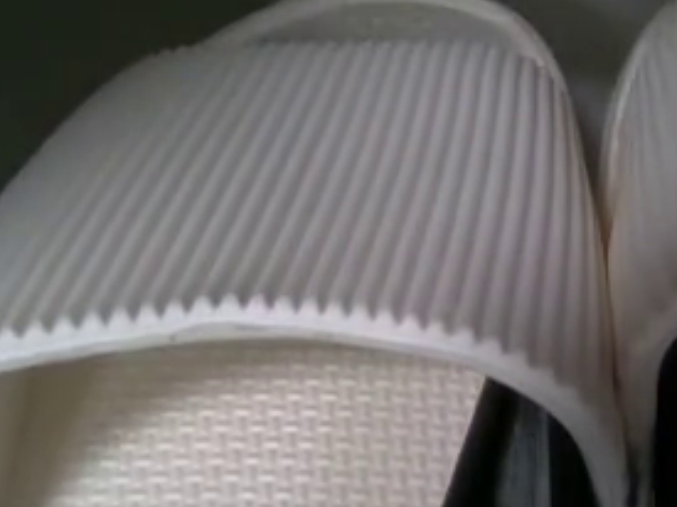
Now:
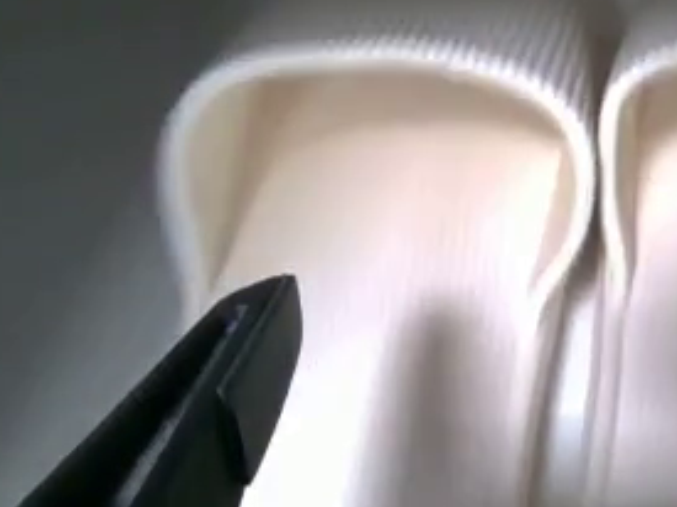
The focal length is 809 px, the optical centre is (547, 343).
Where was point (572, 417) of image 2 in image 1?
hidden
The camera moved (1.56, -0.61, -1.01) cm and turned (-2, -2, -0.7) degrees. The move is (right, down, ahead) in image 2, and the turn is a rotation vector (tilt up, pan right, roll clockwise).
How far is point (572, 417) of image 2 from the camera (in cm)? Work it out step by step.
Match in image 1: hidden, so can't triangulate
Estimated depth ≈ 17.7 cm
